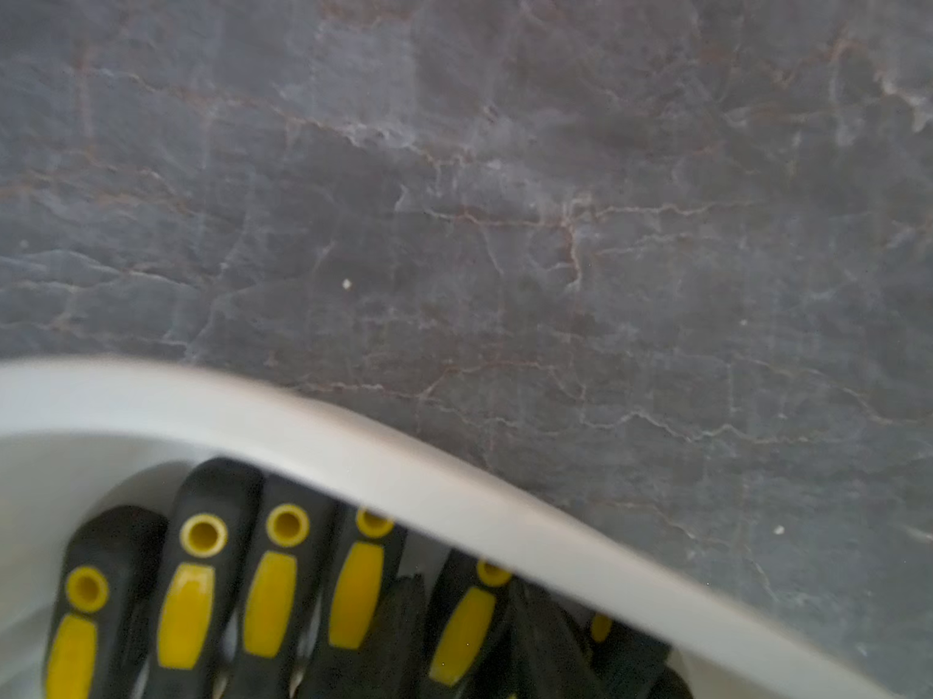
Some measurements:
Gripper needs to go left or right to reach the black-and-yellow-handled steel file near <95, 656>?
left

